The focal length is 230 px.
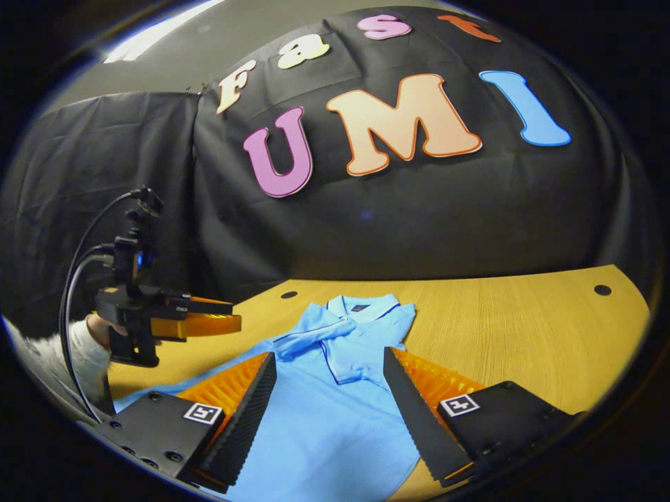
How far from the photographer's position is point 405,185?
0.524m

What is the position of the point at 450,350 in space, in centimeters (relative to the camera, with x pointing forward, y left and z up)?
(27.2, -17.5, -16.7)

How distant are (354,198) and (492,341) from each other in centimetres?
50.9

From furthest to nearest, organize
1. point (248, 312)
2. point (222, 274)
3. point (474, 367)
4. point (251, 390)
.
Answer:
point (222, 274) → point (248, 312) → point (474, 367) → point (251, 390)

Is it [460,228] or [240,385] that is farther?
[460,228]

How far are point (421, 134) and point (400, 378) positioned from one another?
1.887 ft

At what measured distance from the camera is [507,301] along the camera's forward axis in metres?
0.340

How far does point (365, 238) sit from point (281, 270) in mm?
357

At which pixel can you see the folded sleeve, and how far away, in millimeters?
[299,341], 336 millimeters

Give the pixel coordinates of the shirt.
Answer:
[327, 412]

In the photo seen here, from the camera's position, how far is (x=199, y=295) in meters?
0.882

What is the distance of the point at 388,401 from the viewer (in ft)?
0.667

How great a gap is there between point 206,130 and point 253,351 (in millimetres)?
1080

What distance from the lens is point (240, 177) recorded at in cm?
75.9

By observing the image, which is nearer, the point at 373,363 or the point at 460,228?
the point at 373,363

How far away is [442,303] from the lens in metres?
0.417

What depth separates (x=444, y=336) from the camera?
1.021 ft

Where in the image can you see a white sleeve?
[86, 352]

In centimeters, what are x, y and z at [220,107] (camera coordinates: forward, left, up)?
(70.3, 50.2, 74.6)

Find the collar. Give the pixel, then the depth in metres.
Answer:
[362,305], 0.486 metres

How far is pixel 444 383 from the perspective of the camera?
0.085 m
